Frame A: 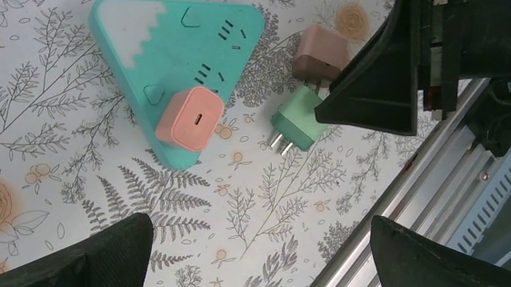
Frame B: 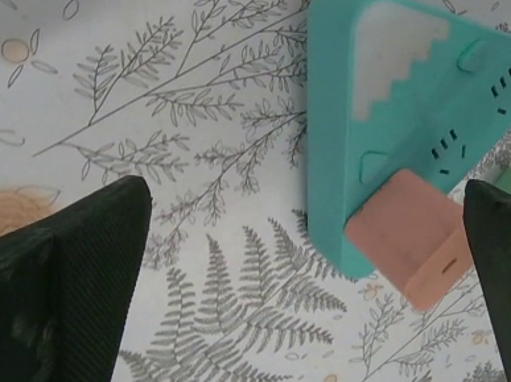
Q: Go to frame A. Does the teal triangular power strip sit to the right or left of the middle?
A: Left
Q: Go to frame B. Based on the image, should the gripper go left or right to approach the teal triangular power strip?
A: Right
